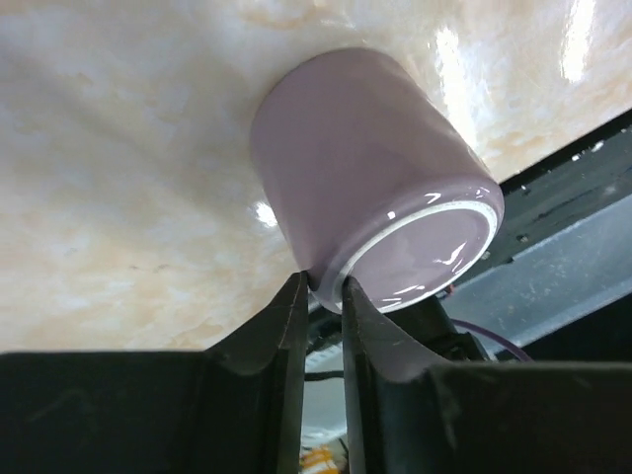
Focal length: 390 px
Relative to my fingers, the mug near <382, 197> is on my right.
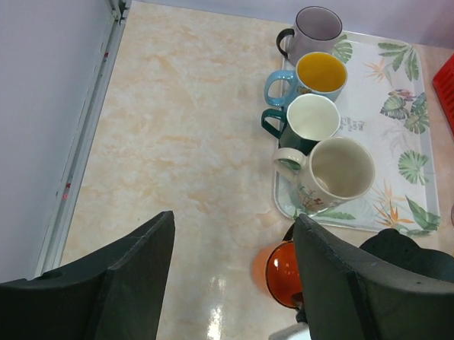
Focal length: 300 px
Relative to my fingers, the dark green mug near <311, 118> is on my right.
